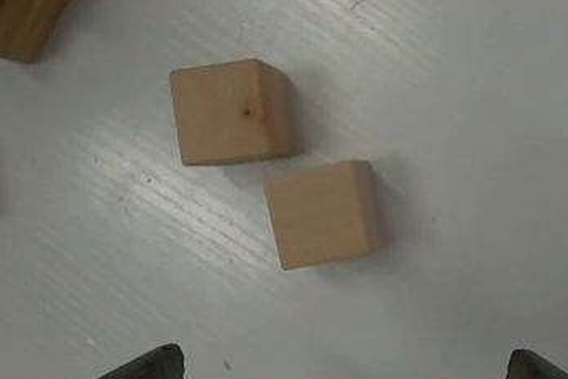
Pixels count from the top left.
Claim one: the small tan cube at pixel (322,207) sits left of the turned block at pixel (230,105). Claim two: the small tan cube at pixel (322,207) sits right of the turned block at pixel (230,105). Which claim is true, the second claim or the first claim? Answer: The second claim
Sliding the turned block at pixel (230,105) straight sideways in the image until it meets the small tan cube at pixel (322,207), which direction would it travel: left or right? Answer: Right
